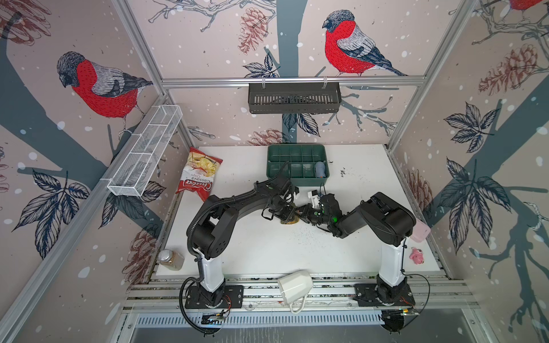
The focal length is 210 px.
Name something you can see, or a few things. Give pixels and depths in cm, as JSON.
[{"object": "red chips bag", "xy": [200, 168], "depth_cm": 105.3}, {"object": "pink pig toy", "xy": [416, 255], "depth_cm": 81.9}, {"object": "glass jar with lid", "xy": [173, 260], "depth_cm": 76.2}, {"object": "grey rolled item in tray", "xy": [320, 167], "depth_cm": 104.0}, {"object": "white wire mesh basket", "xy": [130, 177], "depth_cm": 70.6}, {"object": "black hanging basket", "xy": [263, 99], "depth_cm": 94.7}]
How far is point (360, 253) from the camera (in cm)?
84.4
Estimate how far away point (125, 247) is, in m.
0.77
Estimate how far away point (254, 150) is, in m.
1.25
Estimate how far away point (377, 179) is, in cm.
108.8
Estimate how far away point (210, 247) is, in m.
0.48
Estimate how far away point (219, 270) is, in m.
0.61
